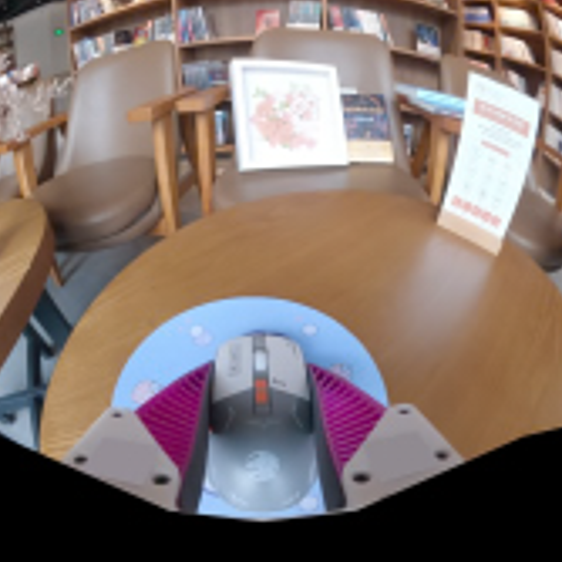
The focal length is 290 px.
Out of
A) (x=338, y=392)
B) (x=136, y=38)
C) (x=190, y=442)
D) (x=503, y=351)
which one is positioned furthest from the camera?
(x=136, y=38)

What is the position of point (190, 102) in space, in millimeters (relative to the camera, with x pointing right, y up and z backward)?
(-190, 376, -521)

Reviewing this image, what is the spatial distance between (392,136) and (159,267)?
2.497ft

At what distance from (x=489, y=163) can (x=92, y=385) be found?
0.482m

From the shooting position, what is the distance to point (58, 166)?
80.8 centimetres

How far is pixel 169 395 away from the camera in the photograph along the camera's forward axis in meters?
0.118

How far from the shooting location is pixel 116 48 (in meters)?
1.213

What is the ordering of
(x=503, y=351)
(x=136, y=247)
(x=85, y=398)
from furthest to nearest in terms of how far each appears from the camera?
(x=136, y=247), (x=503, y=351), (x=85, y=398)

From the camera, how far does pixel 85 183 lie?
680 mm

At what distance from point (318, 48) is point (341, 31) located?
124 mm

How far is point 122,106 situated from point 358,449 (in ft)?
3.495

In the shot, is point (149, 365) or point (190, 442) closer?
point (190, 442)

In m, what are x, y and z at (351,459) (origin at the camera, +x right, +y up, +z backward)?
(0.023, -0.057, -0.078)

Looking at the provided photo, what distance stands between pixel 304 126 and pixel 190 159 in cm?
50.9

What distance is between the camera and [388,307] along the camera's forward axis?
262 mm

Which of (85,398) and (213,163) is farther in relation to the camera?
(213,163)

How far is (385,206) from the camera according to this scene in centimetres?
39.3

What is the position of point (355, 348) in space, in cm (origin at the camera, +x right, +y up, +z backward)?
(6.0, -5.5, -23.0)

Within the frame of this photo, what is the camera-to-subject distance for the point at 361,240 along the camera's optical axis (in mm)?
335

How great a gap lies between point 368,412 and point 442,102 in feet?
2.259

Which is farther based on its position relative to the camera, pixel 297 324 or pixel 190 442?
pixel 297 324

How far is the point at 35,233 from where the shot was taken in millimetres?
335

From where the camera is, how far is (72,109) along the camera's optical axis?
0.724m
